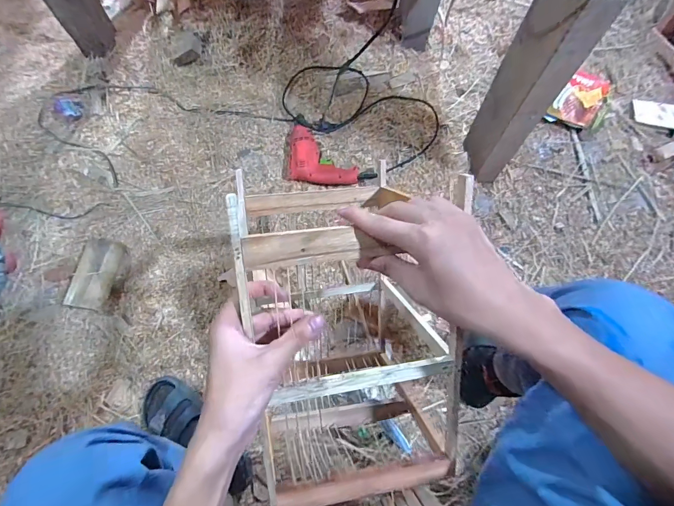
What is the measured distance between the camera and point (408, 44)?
1.003 metres

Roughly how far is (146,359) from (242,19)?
3.066 ft

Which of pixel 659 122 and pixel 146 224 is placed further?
pixel 659 122

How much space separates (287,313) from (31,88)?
1228 millimetres

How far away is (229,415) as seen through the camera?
276mm

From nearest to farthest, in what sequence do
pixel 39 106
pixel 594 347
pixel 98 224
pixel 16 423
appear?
pixel 594 347 → pixel 16 423 → pixel 98 224 → pixel 39 106

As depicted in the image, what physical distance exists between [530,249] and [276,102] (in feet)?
2.499

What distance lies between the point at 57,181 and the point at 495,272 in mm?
1094

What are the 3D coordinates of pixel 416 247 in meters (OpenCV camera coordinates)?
(0.058, -0.006, 0.273)

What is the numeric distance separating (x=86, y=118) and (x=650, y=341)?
1.240 meters

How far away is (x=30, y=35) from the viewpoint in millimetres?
1058

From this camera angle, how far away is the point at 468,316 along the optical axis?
27.5cm

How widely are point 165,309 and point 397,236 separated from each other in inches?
27.84

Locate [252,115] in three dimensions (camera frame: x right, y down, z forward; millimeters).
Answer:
(-239, -390, 963)

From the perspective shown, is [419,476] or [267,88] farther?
[267,88]

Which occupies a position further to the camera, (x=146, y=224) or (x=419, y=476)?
(x=146, y=224)

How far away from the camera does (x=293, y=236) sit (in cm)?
29.7

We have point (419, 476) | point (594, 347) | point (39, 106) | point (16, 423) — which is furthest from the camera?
point (39, 106)

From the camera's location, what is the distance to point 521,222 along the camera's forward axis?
0.899 metres

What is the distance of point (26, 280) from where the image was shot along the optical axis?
0.797 meters

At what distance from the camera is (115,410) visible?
2.449ft

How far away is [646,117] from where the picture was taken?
1014 millimetres

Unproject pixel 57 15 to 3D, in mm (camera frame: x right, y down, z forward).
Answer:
(-756, -644, 866)
